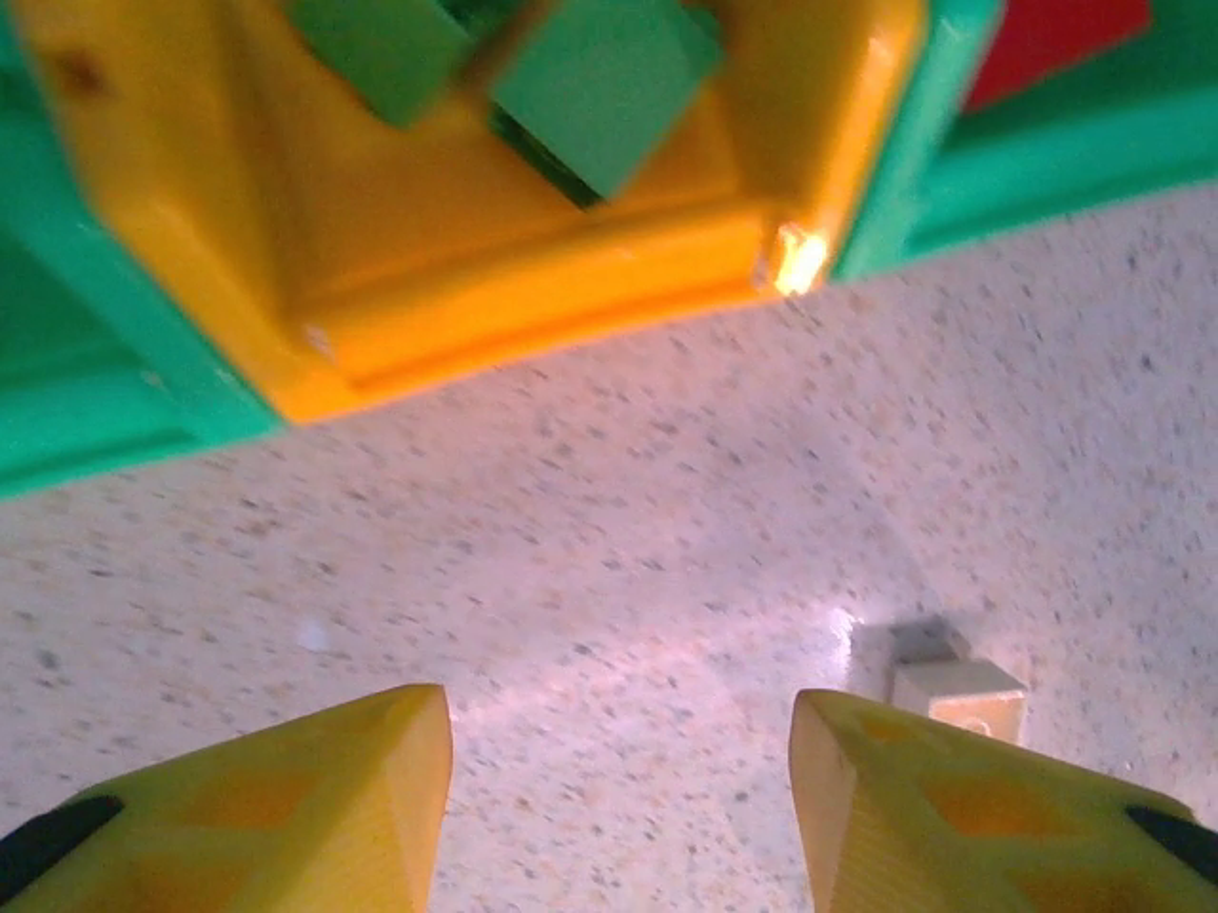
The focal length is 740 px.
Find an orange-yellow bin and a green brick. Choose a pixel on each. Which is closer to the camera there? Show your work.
Orange-yellow bin: at (366, 261), depth ≈ 17.2 cm
Green brick: at (611, 71), depth ≈ 14.5 cm
Compare the depths: 14.5 < 17.2
Closer: green brick
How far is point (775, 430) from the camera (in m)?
0.206
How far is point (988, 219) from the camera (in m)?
0.158
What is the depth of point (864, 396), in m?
0.209
